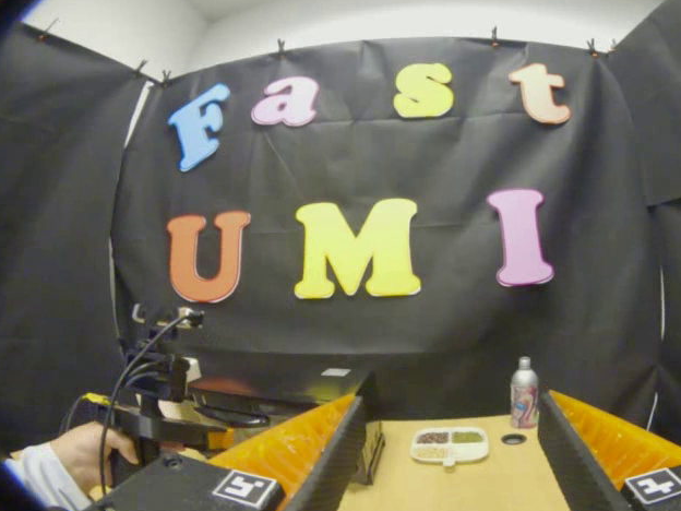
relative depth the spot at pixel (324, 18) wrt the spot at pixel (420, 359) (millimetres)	344
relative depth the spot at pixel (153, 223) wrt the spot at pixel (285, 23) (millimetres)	-235
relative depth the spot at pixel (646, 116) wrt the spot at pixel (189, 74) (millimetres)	-463
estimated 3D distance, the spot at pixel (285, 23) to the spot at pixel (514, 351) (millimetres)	1735
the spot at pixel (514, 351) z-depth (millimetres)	813
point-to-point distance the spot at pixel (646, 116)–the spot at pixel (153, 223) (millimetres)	1586
